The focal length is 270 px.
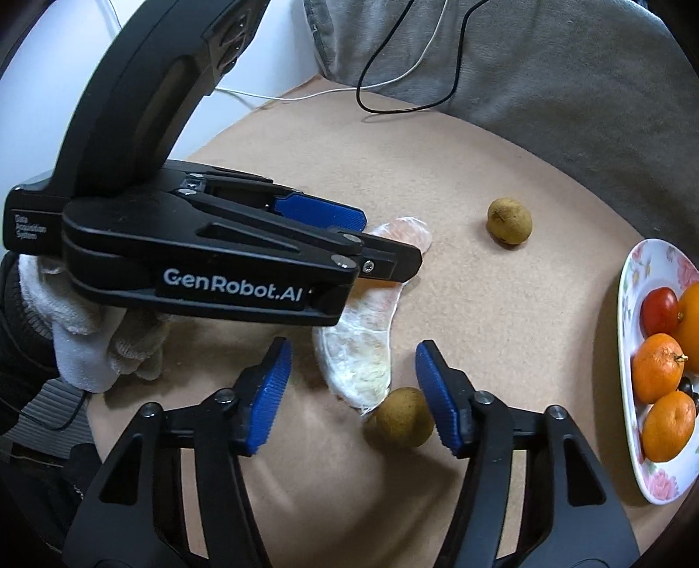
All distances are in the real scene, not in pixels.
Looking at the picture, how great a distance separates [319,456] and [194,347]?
0.324 feet

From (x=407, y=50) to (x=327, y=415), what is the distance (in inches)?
13.05

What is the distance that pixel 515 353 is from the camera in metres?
0.114

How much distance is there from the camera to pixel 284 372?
10.5cm

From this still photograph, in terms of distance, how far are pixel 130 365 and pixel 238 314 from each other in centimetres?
9.6

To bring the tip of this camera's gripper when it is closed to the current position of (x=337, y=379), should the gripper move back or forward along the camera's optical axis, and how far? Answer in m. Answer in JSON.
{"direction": "back", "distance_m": 0.027}

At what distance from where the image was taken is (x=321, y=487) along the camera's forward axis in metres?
0.094

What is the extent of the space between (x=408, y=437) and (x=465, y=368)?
0.149 ft

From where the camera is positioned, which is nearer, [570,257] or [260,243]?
[260,243]

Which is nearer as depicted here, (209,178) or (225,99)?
(209,178)

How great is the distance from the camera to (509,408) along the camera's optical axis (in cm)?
7.1

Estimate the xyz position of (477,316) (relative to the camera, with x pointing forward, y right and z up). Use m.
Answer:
(0.128, 0.066, -0.021)

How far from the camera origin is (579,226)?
0.469ft

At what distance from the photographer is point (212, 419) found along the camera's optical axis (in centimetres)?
6.2

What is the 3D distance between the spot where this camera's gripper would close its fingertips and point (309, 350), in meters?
0.023

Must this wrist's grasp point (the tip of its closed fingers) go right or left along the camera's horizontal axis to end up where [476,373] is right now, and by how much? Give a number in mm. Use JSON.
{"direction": "right", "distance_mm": 59}

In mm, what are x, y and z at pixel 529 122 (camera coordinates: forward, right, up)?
(172, 159, 137)

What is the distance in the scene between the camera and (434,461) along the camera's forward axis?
0.310ft

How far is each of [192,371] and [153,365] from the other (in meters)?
0.026

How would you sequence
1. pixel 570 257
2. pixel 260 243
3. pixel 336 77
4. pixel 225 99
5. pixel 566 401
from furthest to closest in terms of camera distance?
pixel 336 77 > pixel 225 99 > pixel 570 257 > pixel 566 401 > pixel 260 243

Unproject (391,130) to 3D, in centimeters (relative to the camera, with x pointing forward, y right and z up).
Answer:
(23.0, 3.8, 13.9)

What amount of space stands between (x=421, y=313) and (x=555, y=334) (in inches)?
3.11

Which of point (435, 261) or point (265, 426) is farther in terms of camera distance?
point (435, 261)

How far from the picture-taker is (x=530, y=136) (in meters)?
0.181

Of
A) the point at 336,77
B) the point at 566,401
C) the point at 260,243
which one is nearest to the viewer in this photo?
the point at 260,243

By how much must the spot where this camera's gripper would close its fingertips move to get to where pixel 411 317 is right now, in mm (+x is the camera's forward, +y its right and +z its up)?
(5, 29, 15)

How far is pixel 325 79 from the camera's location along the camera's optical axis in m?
0.334
